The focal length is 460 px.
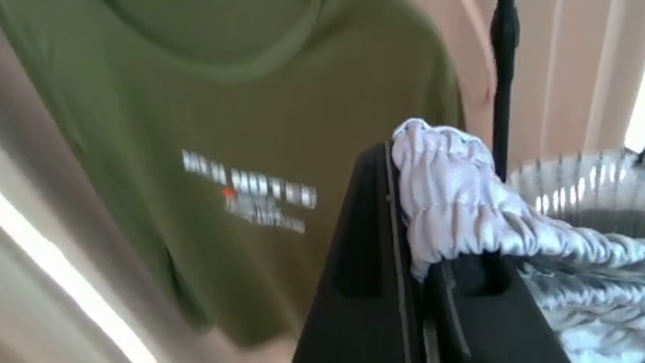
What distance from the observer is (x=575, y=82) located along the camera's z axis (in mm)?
999

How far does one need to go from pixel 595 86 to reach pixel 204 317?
999mm

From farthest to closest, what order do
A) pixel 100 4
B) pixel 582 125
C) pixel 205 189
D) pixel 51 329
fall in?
pixel 582 125
pixel 51 329
pixel 205 189
pixel 100 4

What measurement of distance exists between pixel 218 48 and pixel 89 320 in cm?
48.7

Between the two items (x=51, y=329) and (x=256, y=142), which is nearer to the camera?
(x=256, y=142)

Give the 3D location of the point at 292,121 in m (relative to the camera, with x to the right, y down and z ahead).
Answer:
(-0.020, -0.042, 0.323)

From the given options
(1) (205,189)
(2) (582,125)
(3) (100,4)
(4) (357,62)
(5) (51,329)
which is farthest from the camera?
(2) (582,125)

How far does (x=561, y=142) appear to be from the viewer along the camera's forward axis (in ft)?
3.63

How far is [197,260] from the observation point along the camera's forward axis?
563mm

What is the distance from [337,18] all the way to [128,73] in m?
0.22

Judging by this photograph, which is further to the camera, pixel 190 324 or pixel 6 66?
pixel 190 324

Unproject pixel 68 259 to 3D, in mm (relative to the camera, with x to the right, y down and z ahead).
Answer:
(-298, 92, 572)

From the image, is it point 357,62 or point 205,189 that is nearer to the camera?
point 357,62

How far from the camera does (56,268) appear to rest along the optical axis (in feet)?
1.89

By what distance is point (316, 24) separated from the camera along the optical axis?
261mm

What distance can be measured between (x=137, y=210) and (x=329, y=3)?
1.240 feet

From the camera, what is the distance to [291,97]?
0.31 m

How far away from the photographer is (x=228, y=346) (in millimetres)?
845

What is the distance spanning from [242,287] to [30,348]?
31.4 cm

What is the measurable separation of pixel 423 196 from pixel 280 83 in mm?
225

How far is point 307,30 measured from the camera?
0.27 meters

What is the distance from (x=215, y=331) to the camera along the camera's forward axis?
800 mm

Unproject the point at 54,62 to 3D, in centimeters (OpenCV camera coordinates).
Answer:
(-22.2, -9.9, 40.3)
